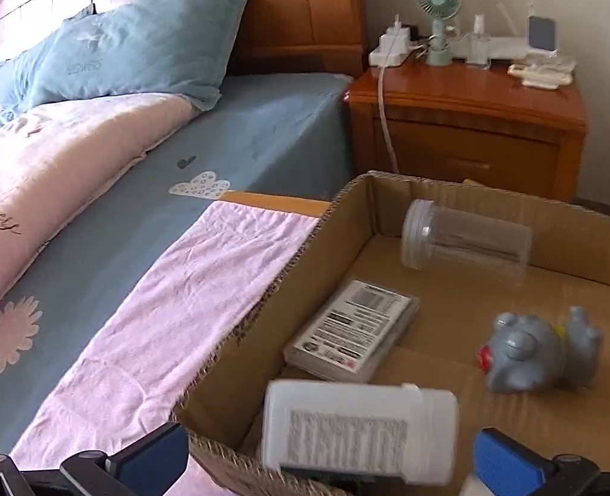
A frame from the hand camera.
Is the card pack at (354, 330) at less than 12 centimeters from the camera? True or false?
Answer: False.
Using depth, how far is the card pack at (354, 330) from the blue pillow at (133, 53)? Reply in plain English.
Answer: About 94.2 centimeters apart.
the white bottle at (360, 434) further from lens than the blue pillow at (133, 53)
True or false?
Answer: False.
What's the distance from my viewpoint to the wooden nightstand at (468, 125)? Reply in plain English.
Answer: I'd say 79.5 centimeters.
